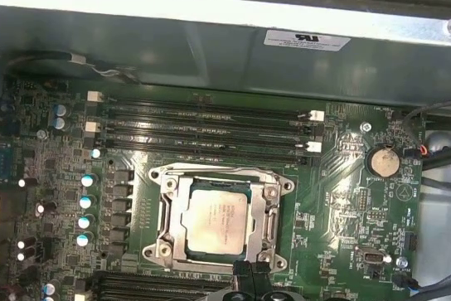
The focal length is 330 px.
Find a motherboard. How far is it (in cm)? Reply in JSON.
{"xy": [154, 185], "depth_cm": 23.3}
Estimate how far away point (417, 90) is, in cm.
18.7
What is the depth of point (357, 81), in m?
0.180
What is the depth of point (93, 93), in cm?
21.4
